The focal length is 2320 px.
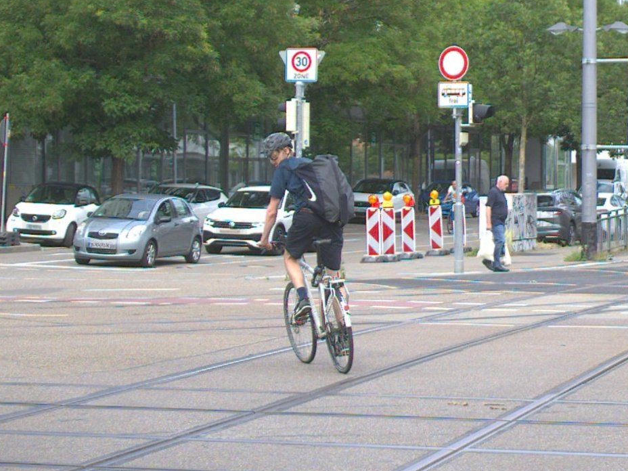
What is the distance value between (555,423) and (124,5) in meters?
43.3

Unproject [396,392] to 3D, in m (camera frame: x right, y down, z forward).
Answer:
(0.61, 1.14, 17.04)

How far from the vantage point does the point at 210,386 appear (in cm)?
1756

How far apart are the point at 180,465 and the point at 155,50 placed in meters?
50.3

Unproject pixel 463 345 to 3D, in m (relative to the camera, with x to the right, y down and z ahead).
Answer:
(1.41, 1.03, 21.78)

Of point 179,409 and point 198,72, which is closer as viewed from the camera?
point 179,409

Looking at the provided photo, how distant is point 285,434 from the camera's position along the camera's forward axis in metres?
14.1

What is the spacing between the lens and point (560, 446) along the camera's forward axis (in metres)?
13.5

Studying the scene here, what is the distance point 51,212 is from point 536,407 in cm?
4274

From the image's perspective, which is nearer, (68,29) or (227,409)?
(227,409)

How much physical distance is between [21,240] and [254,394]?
3825 centimetres

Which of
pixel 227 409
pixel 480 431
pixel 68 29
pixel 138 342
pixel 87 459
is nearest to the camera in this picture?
pixel 87 459

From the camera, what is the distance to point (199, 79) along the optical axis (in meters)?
59.7

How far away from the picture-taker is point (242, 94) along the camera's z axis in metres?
61.3

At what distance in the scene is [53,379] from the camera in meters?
18.2

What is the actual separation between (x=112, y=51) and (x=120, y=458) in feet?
157

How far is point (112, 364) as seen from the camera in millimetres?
19659

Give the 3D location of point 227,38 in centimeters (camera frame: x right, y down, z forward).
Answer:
(-220, -493, 5851)

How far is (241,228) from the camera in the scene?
55426 mm

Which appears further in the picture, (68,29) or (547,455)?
(68,29)

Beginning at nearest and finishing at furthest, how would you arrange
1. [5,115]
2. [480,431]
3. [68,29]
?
[480,431]
[5,115]
[68,29]

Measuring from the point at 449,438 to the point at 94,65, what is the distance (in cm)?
4605

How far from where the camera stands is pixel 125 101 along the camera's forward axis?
60.3 m
